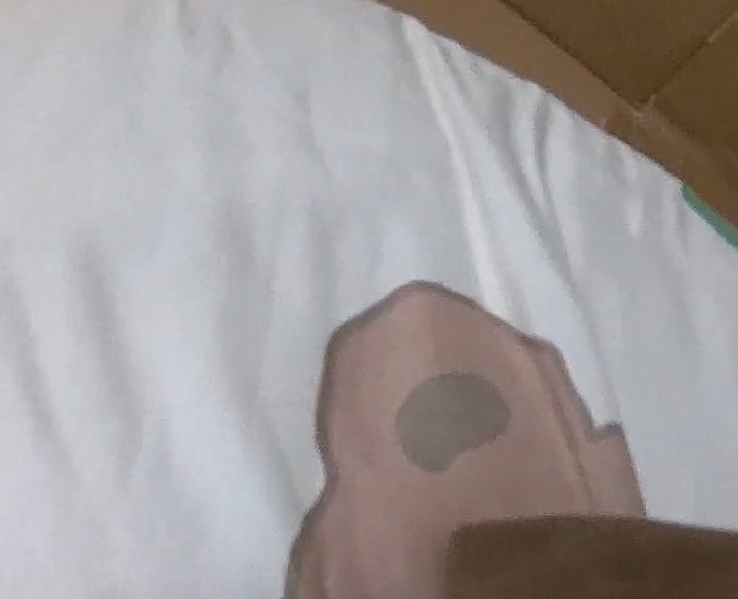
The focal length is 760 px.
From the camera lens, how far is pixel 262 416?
15.7 cm

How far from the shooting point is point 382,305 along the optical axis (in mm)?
183

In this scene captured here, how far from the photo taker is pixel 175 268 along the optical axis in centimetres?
16.1

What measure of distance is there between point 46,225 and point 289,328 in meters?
0.06

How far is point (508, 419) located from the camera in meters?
0.18

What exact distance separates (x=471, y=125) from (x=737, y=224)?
128mm

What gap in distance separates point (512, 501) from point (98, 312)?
10.0cm

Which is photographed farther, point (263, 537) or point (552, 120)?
point (552, 120)

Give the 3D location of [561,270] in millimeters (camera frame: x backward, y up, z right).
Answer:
(-207, 9, 53)

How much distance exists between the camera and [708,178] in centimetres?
29.1

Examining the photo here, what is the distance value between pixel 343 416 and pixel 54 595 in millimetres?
73

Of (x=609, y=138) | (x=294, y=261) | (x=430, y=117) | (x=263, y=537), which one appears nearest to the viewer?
(x=263, y=537)

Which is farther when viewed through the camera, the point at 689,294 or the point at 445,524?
the point at 689,294

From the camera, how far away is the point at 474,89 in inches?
9.30

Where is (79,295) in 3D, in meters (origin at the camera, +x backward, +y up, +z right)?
(-0.148, 0.003, -0.060)

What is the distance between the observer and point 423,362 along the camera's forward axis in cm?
17.9

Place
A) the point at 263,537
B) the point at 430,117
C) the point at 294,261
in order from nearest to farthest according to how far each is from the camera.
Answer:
the point at 263,537, the point at 294,261, the point at 430,117

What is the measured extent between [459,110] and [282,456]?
0.399 feet

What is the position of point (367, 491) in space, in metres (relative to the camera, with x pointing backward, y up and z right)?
(-0.158, -0.041, -0.001)

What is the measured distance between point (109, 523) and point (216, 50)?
0.12 meters

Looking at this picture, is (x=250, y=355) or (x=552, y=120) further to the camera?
(x=552, y=120)

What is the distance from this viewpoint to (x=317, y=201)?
0.19 meters

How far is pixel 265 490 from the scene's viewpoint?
0.15 meters
